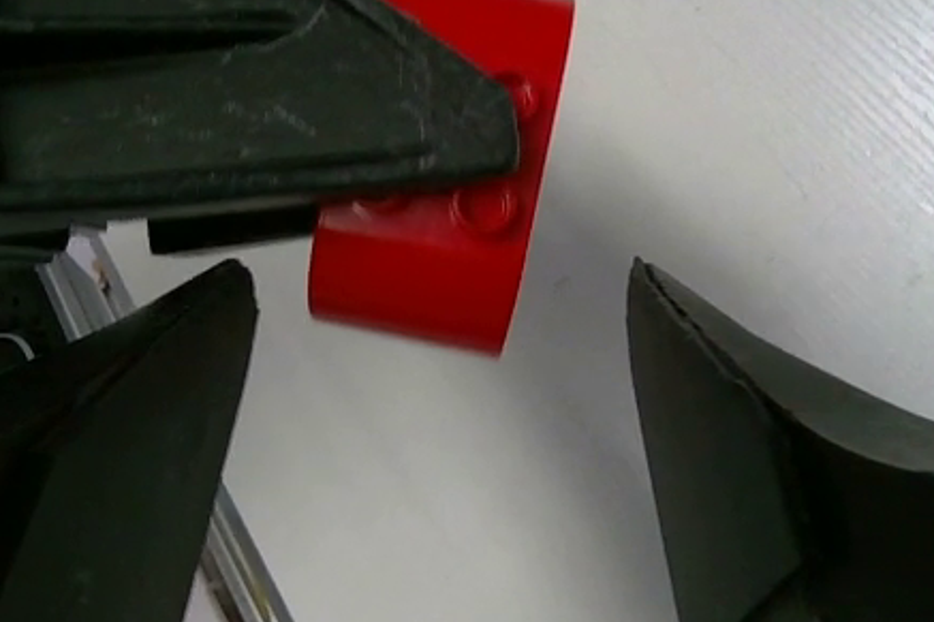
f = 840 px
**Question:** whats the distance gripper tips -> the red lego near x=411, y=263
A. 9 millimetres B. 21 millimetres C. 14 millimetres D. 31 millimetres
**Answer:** D.

